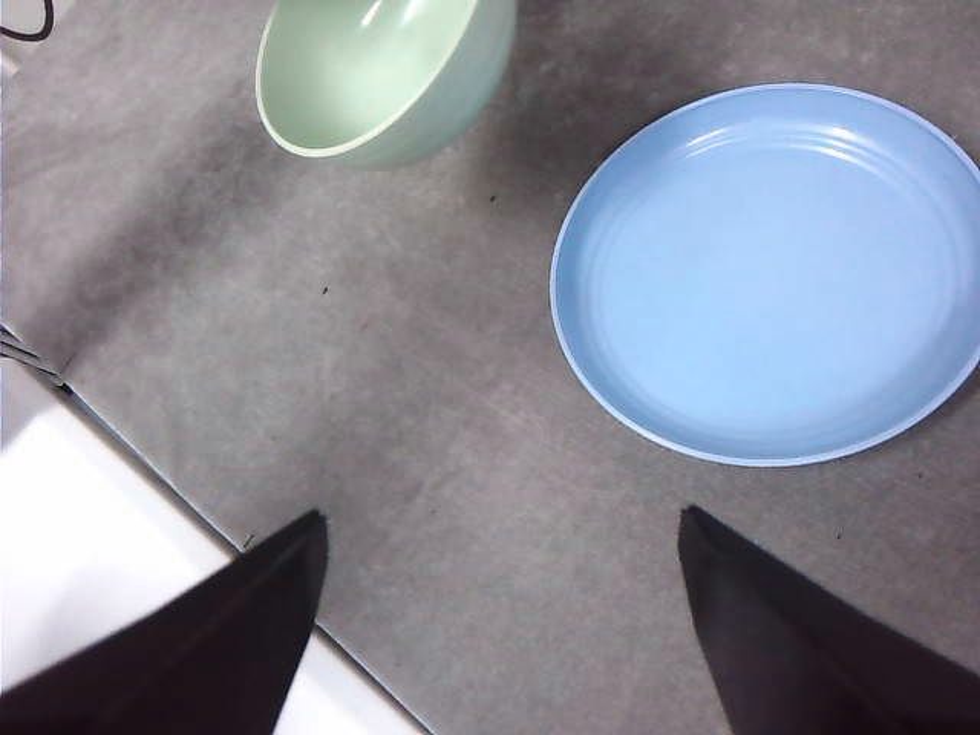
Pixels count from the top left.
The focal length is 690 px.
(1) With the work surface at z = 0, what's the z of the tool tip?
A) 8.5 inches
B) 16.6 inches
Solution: A
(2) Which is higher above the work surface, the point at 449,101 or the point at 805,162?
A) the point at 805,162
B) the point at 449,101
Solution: B
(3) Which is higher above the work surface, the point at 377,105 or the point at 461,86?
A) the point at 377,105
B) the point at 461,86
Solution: B
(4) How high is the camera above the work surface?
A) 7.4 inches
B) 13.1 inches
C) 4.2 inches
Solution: B
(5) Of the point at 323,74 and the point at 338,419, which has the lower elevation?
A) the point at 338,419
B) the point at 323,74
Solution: A
